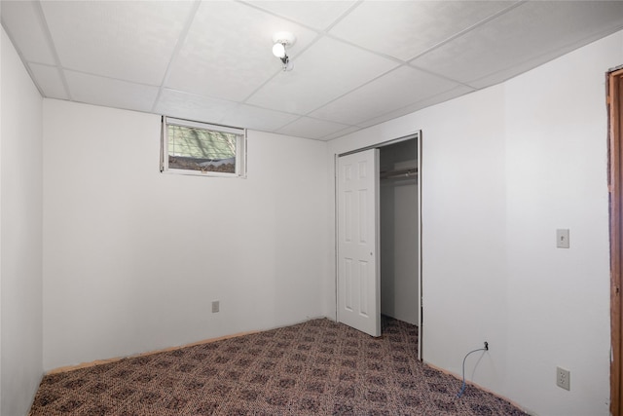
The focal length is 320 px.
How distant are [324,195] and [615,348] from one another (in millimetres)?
3030

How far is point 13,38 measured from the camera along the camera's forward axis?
1.75 meters

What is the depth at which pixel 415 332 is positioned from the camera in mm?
3625

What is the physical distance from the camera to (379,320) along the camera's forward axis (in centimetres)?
350

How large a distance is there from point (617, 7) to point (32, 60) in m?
3.23

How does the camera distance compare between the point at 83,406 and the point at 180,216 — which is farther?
the point at 180,216

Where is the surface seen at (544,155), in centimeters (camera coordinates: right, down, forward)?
(151, -34, 207)

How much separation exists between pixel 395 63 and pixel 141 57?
159 centimetres

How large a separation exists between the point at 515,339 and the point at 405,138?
1.90 m

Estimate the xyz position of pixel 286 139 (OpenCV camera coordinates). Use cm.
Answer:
(-30, -83, 391)

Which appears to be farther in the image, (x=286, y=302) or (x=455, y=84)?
(x=286, y=302)

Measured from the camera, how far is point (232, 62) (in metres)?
2.03

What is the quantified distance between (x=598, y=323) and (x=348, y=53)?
2113 millimetres

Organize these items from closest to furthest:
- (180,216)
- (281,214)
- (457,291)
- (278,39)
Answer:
(278,39)
(457,291)
(180,216)
(281,214)

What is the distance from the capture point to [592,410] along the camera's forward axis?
1.81 m

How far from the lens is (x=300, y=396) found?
237cm

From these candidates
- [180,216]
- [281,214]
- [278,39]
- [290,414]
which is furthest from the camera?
[281,214]

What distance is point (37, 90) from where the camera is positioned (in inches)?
96.1

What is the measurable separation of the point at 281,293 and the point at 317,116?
2106mm

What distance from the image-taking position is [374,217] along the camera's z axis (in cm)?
352

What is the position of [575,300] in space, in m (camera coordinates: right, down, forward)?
(1.57, 0.55, 1.90)

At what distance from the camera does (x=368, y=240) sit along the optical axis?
11.8ft

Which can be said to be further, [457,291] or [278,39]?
[457,291]
